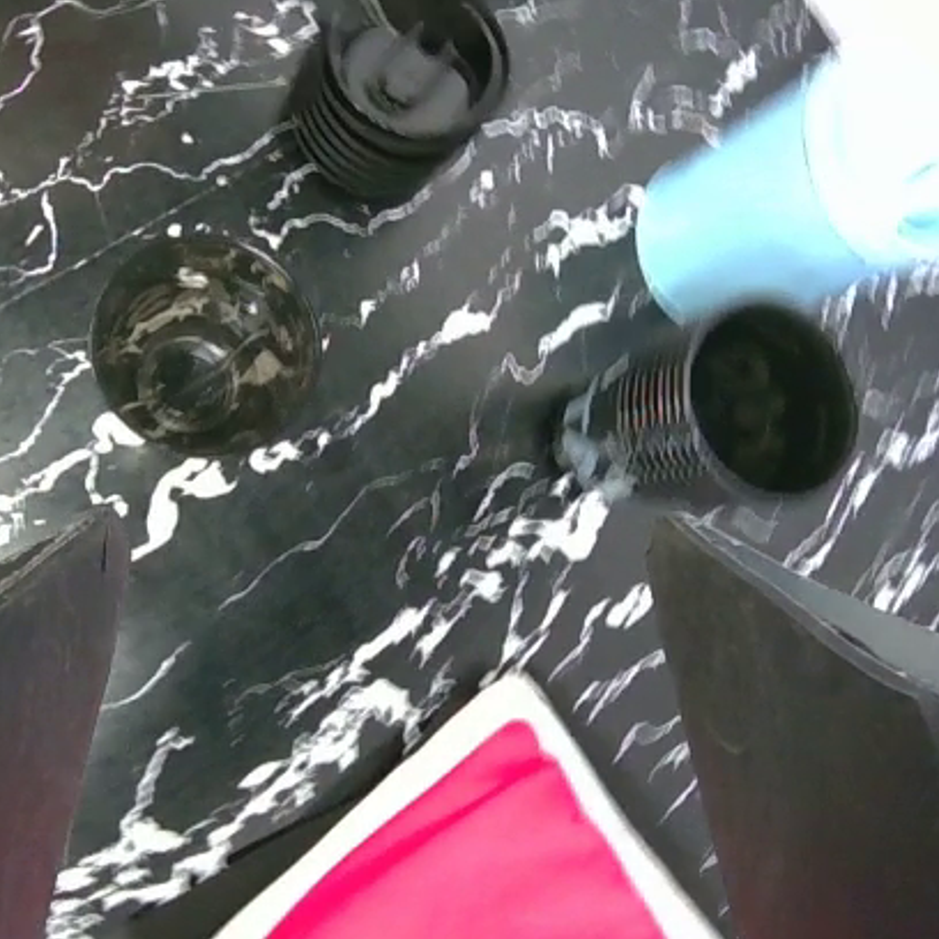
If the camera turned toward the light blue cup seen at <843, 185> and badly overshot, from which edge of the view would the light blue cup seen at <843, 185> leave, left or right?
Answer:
left
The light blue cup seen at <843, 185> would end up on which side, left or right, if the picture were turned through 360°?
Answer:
right
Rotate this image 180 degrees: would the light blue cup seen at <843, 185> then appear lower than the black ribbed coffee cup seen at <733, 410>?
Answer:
yes
